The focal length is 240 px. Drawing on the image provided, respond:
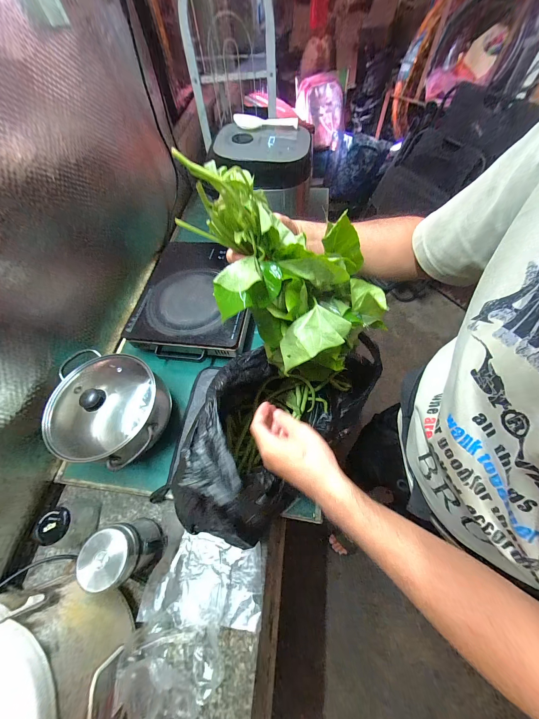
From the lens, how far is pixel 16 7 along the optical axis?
438 mm

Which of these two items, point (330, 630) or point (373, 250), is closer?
point (373, 250)

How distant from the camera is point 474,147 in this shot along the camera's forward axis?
4.083 ft

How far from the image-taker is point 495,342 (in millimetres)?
221

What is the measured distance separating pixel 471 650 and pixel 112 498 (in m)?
0.614

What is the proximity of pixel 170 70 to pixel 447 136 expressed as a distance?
144.1 centimetres

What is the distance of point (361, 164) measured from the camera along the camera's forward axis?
1.713 meters

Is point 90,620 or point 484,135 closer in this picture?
point 90,620

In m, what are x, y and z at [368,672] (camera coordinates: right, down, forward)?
(0.384, 1.217, 0.949)

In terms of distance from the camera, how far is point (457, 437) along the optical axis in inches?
10.11

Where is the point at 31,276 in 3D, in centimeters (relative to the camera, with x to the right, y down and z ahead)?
(-48.2, -16.9, 49.6)

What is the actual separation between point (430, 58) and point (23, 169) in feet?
6.903

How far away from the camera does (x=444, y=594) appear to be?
0.210 metres

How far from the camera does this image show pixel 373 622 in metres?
1.002

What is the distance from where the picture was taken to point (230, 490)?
22.2 cm

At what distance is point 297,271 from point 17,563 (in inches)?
29.80

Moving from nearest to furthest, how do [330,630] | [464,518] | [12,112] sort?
[464,518] < [12,112] < [330,630]

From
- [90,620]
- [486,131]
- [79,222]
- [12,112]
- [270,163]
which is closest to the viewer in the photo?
[90,620]

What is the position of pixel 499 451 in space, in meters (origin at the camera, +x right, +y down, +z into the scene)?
(0.216, 0.087, 0.230)

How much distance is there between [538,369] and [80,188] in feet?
2.909

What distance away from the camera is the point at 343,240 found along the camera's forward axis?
1.083ft

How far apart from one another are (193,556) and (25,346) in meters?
0.536
